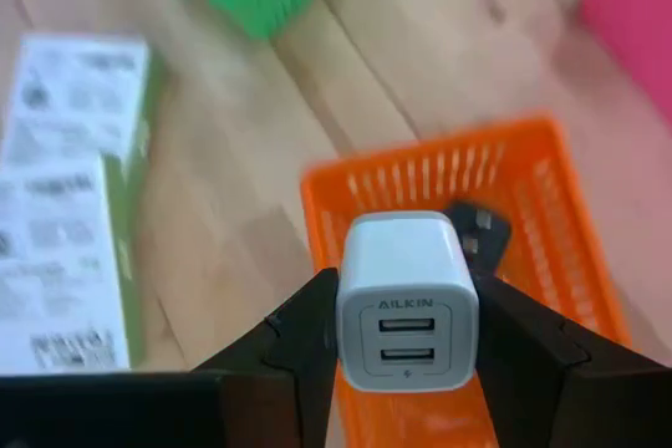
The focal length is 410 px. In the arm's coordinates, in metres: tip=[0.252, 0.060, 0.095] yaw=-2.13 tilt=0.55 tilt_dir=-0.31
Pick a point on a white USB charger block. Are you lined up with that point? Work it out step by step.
White USB charger block: pixel (408, 300)
Spot straight below the gripper: (410, 289)
Offset right in the picture ≈ 0.001 m
Offset up in the picture ≈ -0.003 m
Picture right, in the arm's axes = (cos(yaw), sin(yaw)) = (cos(-2.13), sin(-2.13)) = (-0.531, -0.848)
Picture up, in the arm's axes = (-sin(yaw), cos(yaw)) = (0.848, -0.531)
Move = offset right · picture right + offset up · picture up = 0.001 · (-0.531, -0.848) + (-0.003) · (0.848, -0.531) = (-0.003, 0.001) m
New position = tip + move = (0.252, 0.060) + (-0.003, 0.001) = (0.249, 0.061) m
Length of the move = √((-0.003)² + 0.001²) = 0.003 m
Lined up (within 0.02 m)? 0.003 < 0.02, so yes
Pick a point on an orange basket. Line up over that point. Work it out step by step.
Orange basket: pixel (560, 237)
Spot straight below the gripper: (410, 289)
Offset right in the picture ≈ 0.060 m
Offset up in the picture ≈ 0.022 m
Picture right, in the arm's axes = (cos(yaw), sin(yaw)) = (cos(-2.13), sin(-2.13)) = (-0.531, -0.848)
Picture up, in the arm's axes = (-sin(yaw), cos(yaw)) = (0.848, -0.531)
Move = offset right · picture right + offset up · picture up = 0.060 · (-0.531, -0.848) + 0.022 · (0.848, -0.531) = (-0.013, -0.063) m
New position = tip + move = (0.252, 0.060) + (-0.013, -0.063) = (0.239, -0.003) m
Length of the move = √((-0.013)² + (-0.063)²) = 0.064 m
Lined up to begin with (within 0.02 m)? 0.064 ≥ 0.02, so no
